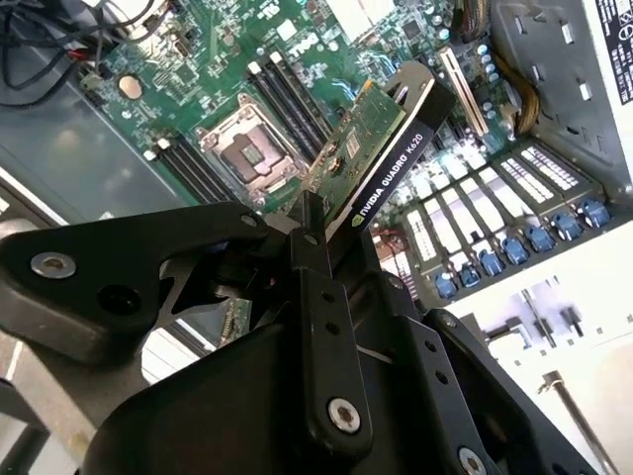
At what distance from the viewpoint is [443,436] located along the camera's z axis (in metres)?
0.07

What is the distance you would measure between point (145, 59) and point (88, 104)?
7.1 centimetres

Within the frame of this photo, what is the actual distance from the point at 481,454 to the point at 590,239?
0.858 ft

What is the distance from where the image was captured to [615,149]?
24.5 centimetres

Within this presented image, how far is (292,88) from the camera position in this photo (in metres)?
0.35

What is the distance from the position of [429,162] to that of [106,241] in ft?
1.19

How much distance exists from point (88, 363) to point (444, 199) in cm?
37.6

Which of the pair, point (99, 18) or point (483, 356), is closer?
point (483, 356)

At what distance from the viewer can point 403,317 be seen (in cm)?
10.2

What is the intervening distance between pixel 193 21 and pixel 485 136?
28.5 centimetres

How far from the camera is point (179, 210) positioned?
0.10 metres

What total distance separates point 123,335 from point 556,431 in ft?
0.29

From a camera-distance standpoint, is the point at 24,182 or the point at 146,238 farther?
the point at 24,182

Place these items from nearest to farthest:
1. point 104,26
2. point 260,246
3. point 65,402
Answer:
point 65,402
point 260,246
point 104,26

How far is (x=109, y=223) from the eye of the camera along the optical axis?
81 millimetres

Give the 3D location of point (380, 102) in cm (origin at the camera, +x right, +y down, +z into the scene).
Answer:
(2.3, -4.8, 14.0)

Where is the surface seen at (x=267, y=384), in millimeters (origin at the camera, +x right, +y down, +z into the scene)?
(-9, 27, 70)

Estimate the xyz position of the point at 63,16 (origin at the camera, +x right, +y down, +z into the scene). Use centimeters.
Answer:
(-21.5, -18.8, 33.1)

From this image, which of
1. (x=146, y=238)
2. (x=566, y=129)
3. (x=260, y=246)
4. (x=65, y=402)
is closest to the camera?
(x=65, y=402)

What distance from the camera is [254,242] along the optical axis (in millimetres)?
108

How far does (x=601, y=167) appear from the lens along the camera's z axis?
0.28m

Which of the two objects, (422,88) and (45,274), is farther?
(422,88)

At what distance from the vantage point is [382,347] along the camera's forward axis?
97 millimetres
